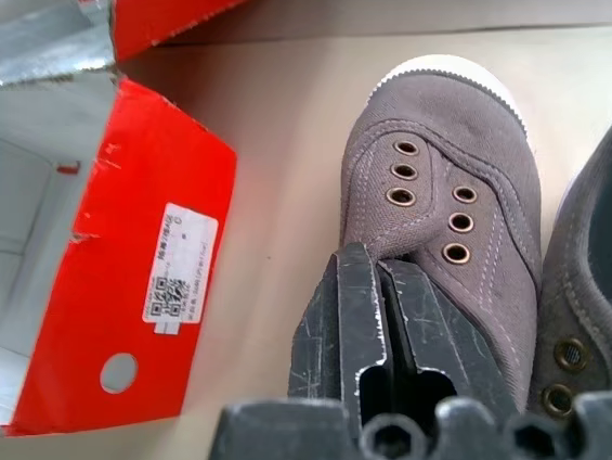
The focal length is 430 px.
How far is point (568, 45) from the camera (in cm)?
17.2
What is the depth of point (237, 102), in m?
0.232
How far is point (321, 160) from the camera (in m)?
0.199
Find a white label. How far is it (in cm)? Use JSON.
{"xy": [179, 275], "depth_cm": 19.0}
